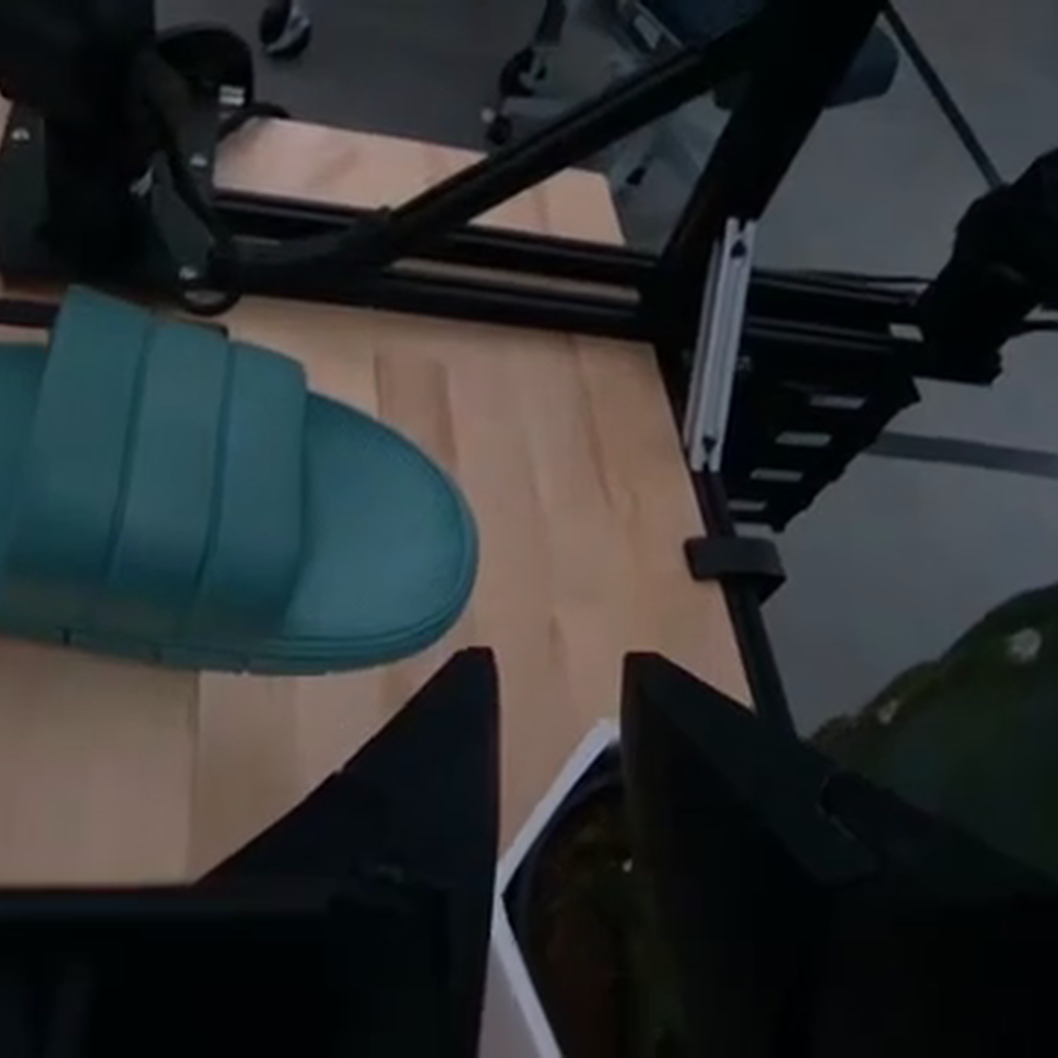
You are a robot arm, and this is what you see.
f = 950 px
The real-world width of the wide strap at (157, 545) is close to 7.0cm.
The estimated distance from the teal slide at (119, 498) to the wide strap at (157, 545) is 1.5cm.
